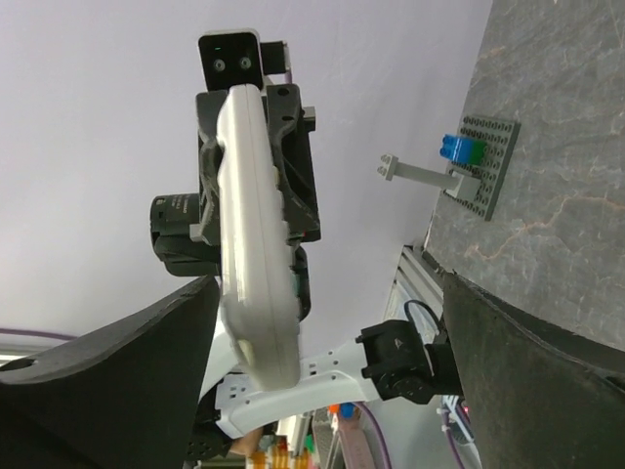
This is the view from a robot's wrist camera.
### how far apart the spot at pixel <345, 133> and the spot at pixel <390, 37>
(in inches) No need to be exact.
Approximately 7 in

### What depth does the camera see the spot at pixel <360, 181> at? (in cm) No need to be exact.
Approximately 75 cm

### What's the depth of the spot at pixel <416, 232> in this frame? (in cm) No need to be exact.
Approximately 80 cm

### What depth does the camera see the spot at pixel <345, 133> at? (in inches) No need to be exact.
Approximately 28 in

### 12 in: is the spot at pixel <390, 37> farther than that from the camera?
Yes

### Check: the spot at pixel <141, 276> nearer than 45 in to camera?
Yes

